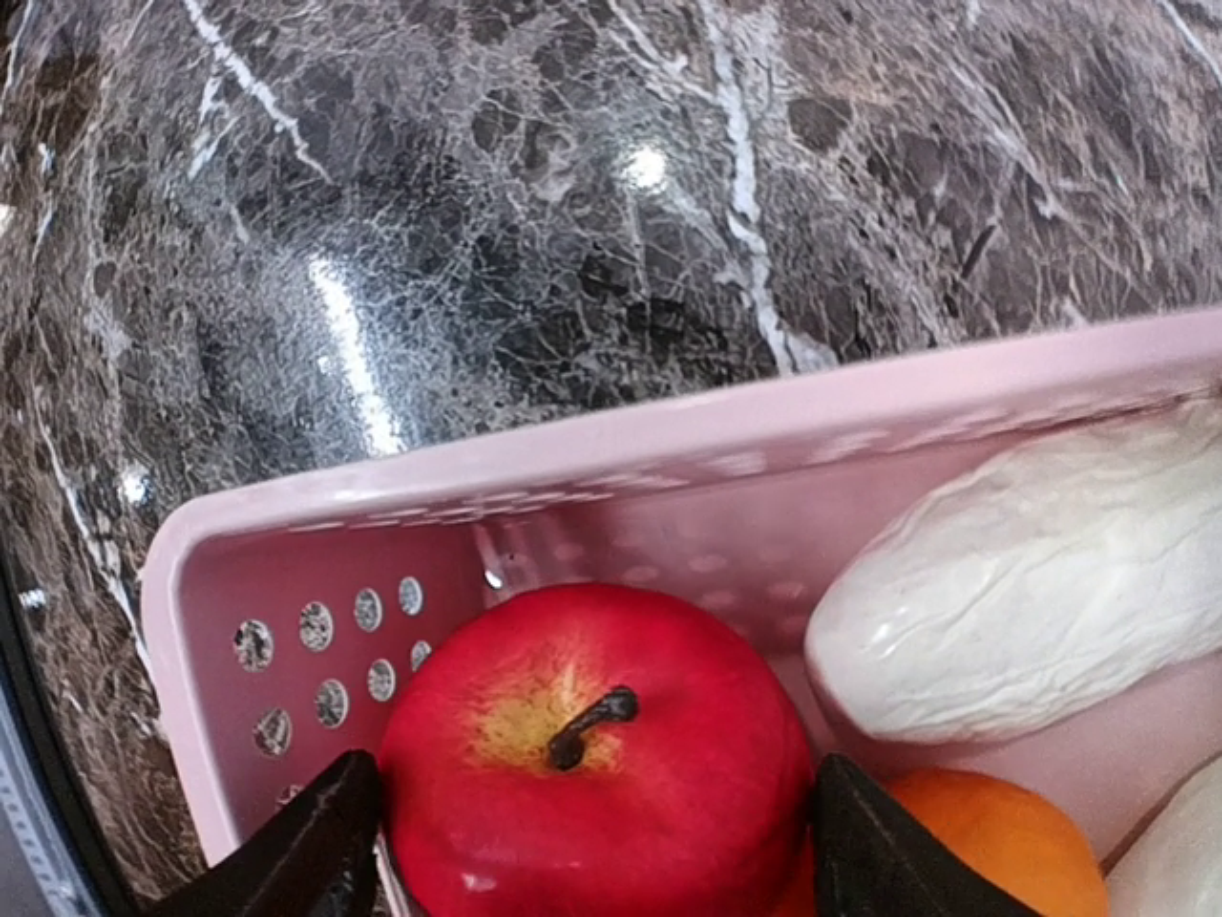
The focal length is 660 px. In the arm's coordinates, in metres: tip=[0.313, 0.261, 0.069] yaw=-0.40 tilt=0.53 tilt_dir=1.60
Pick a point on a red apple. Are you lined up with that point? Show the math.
Red apple: pixel (596, 753)
Where the gripper would land: (595, 792)
Offset right in the image ≈ 0.003 m
Offset up in the image ≈ 0.012 m
Image right, in the arm's axes = (cos(yaw), sin(yaw)) = (cos(-0.40), sin(-0.40)) = (0.921, -0.389)
Image up, in the arm's axes = (-sin(yaw), cos(yaw)) = (0.389, 0.921)
Move = offset right * image right + offset up * image up = 0.003 * (0.921, -0.389) + 0.012 * (0.389, 0.921) = (0.007, 0.010) m
Goal = tip + move = (0.313, 0.261) + (0.007, 0.010) = (0.320, 0.271) m
Length of the move = sqrt(0.007^2 + 0.010^2) = 0.012 m
Lined up (within 0.02 m)? 0.012 < 0.02, so yes
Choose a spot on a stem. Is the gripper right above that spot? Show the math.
Stem: pixel (617, 705)
Where the gripper would land: (595, 792)
Offset right in the image ≈ 0.006 m
Offset up in the image ≈ 0.019 m
Image right, in the arm's axes = (cos(yaw), sin(yaw)) = (cos(-0.40), sin(-0.40)) = (0.921, -0.389)
Image up, in the arm's axes = (-sin(yaw), cos(yaw)) = (0.389, 0.921)
Move = offset right * image right + offset up * image up = 0.006 * (0.921, -0.389) + 0.019 * (0.389, 0.921) = (0.013, 0.015) m
Goal = tip + move = (0.313, 0.261) + (0.013, 0.015) = (0.326, 0.276) m
Length of the move = sqrt(0.013^2 + 0.015^2) = 0.01985 m
Lined up (within 0.02 m)? 0.01985 < 0.02, so yes
